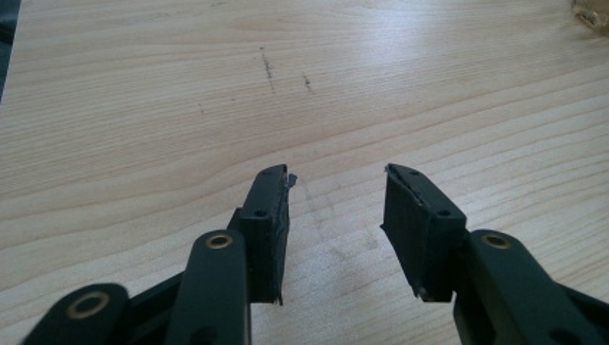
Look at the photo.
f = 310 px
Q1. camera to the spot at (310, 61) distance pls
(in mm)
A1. 197 mm.

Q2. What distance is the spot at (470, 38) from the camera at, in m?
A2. Somewhere near 0.21 m.

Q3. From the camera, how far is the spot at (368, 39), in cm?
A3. Around 21 cm.

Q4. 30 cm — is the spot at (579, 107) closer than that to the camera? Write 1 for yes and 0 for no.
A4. 1

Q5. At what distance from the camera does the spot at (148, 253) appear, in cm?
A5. 13 cm.

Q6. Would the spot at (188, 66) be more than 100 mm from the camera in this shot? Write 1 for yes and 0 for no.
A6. 1

